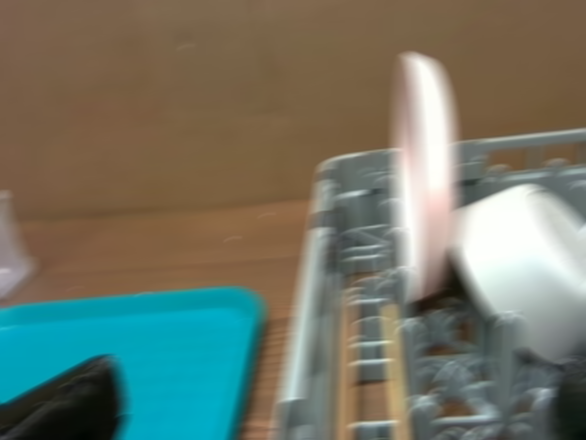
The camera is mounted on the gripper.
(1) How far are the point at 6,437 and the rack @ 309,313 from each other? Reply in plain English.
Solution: roughly 19.1 cm
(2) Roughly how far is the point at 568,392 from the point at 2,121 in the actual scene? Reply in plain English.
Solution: roughly 78.1 cm
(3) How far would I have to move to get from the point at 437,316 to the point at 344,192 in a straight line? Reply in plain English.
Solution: Roughly 19.3 cm in a straight line.
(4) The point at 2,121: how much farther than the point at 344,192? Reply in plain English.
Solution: Looks like 20.5 cm.
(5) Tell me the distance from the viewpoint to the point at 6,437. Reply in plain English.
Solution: I'd estimate 6.7 cm.
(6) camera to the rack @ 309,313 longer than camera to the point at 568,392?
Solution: Yes.
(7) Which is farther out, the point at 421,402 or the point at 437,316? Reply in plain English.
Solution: The point at 437,316 is more distant.
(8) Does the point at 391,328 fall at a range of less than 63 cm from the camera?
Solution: Yes.
